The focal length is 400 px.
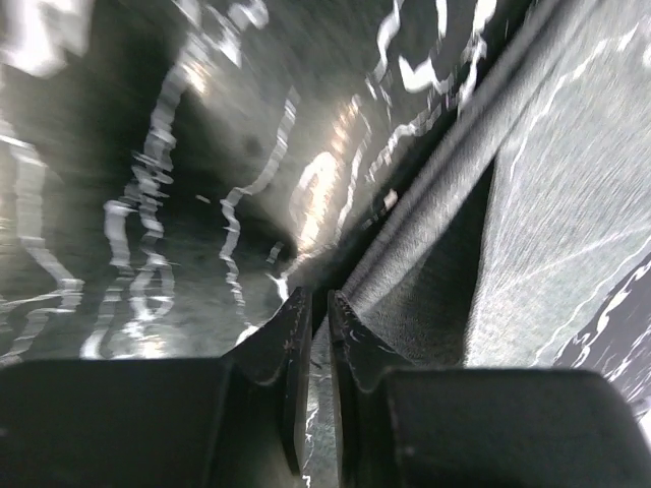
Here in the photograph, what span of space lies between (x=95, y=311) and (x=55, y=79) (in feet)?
0.235

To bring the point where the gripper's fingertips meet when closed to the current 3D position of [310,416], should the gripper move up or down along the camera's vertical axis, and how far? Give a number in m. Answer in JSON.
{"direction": "down", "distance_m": 0.074}

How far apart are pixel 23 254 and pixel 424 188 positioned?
0.140m

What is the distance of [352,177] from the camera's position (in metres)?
0.150

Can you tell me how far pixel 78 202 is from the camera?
4.37 inches

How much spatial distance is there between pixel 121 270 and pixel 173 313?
0.026 meters

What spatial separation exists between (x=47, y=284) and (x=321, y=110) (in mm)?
101

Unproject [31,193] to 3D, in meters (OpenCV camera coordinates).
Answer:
(-0.079, -0.014, 0.105)

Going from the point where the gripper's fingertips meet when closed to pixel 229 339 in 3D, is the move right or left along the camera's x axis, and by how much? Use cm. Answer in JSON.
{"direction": "left", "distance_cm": 3.8}

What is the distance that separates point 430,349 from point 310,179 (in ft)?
0.432

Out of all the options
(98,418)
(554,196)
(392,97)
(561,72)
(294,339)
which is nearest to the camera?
(98,418)

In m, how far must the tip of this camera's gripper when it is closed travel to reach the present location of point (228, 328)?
0.041

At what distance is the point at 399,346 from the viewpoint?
8.19 inches

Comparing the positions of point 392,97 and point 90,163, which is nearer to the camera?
point 90,163

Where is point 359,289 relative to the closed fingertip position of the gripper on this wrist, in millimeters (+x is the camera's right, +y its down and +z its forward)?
(16, -1, 25)

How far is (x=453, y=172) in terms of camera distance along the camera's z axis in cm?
16.1

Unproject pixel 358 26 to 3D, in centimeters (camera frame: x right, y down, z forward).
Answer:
(1.0, -6.8, 12.2)

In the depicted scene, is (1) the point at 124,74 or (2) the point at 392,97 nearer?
(1) the point at 124,74

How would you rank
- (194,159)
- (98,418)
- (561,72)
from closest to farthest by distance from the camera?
1. (98,418)
2. (194,159)
3. (561,72)

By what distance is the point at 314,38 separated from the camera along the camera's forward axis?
11.8cm

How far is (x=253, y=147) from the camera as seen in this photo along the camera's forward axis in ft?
0.415

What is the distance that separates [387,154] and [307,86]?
0.042 meters

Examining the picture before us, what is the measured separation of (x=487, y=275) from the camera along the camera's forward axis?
21.3cm

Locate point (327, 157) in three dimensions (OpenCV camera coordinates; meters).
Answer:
(0.000, -0.032, 0.140)

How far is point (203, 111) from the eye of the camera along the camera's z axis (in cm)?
11.4

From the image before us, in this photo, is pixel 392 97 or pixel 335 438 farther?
pixel 335 438

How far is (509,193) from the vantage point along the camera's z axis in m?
0.186
